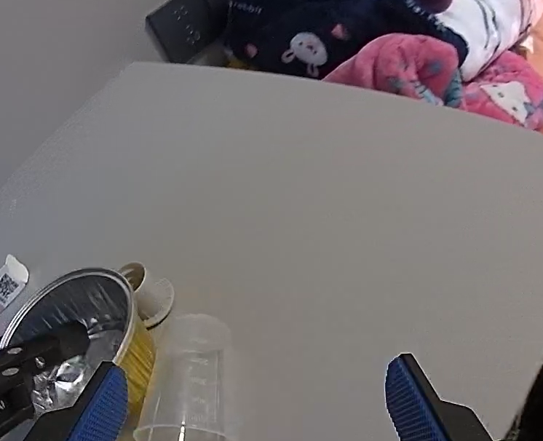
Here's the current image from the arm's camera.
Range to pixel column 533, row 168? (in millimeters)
That's 217 millimeters.
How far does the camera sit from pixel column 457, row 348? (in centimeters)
17.3 centimeters.
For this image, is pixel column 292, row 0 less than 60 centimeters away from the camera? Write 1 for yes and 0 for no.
1
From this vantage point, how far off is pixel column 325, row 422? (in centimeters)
17.2 centimeters from the camera.
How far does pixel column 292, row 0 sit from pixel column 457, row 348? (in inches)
Roughly 16.3 inches.
